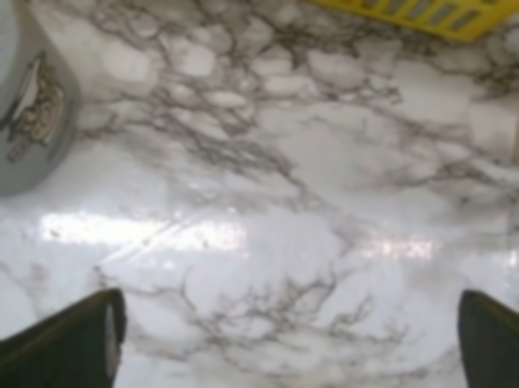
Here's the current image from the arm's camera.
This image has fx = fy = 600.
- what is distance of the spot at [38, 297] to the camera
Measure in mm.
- 367 millimetres, roughly.
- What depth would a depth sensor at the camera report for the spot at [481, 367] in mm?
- The camera is 124 millimetres from the spot at [481, 367].
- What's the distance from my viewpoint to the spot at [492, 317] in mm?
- About 118 millimetres from the camera.
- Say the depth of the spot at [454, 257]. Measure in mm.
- Somewhere near 384 millimetres.
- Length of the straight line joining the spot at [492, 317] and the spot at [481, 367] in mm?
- About 14 millimetres, straight-line.
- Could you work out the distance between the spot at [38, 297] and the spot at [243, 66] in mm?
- Somewhere around 193 millimetres.
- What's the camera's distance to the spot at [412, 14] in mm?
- It's roughly 375 millimetres from the lens.
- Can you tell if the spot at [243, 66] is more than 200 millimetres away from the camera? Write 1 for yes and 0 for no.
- 1
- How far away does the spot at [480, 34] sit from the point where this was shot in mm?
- 381 millimetres or so.
